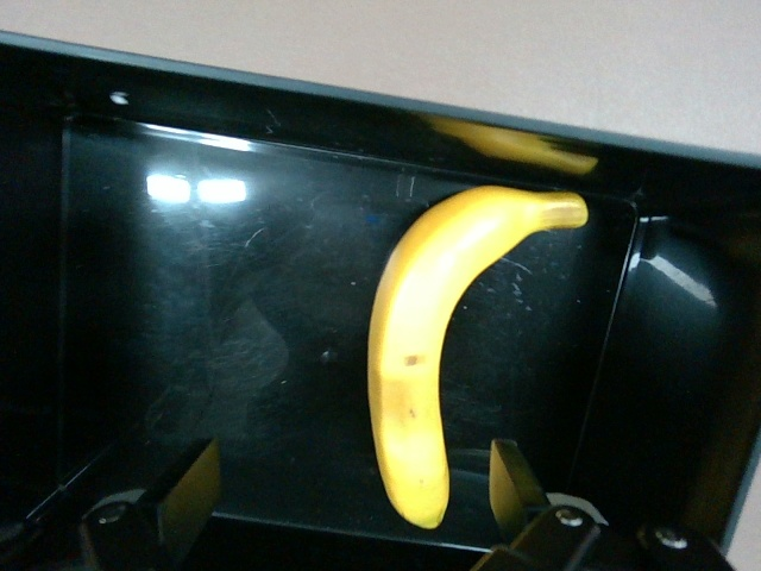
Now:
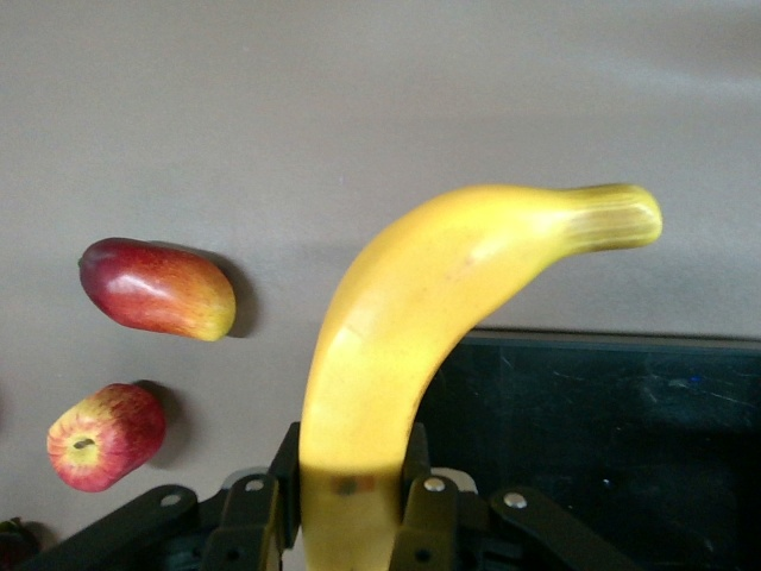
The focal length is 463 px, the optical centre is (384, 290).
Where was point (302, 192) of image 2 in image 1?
out of view
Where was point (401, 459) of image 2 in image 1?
moved
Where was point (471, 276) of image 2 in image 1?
moved
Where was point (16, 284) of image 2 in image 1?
out of view
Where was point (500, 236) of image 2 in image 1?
moved
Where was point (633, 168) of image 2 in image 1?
out of view
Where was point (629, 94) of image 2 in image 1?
out of view
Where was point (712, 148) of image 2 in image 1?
out of view
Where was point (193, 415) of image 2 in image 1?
out of view
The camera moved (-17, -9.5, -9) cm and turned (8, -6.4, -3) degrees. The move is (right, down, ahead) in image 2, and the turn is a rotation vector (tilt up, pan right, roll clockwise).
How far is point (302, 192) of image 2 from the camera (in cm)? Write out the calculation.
Same point in image 1: out of view, so can't triangulate
Depth by eye ~ 35.6 cm
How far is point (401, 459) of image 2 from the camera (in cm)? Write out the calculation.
Same point in image 1: it moved, so can't triangulate
Depth by eye ~ 13.0 cm
